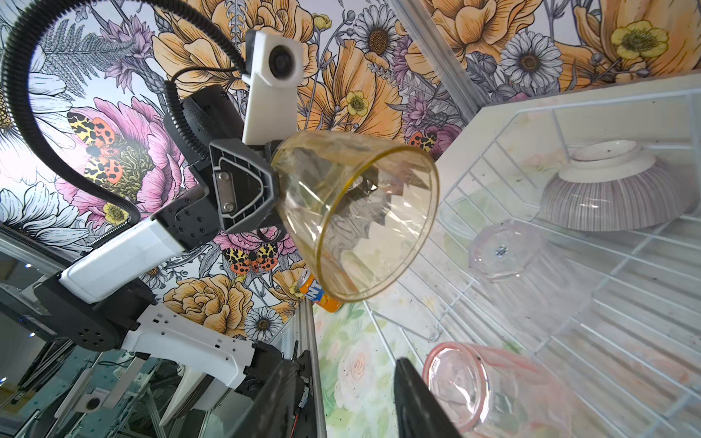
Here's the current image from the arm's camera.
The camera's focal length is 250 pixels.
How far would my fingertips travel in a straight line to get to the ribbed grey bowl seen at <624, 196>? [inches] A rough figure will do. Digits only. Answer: 12
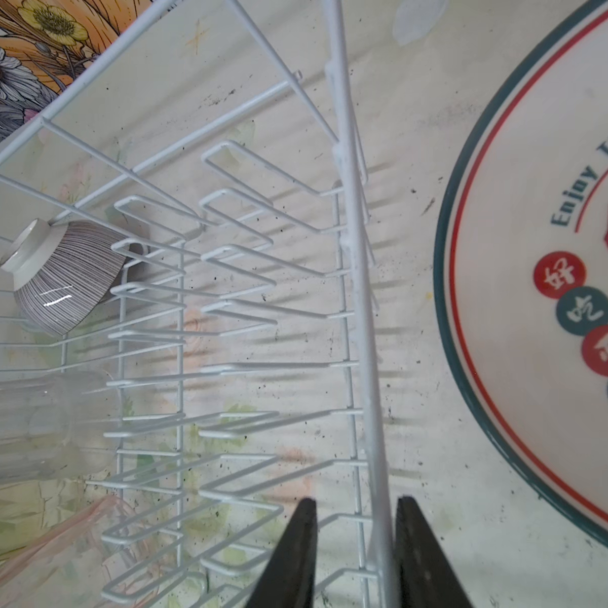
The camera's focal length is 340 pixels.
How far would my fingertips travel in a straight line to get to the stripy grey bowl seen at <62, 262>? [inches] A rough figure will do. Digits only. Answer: 13
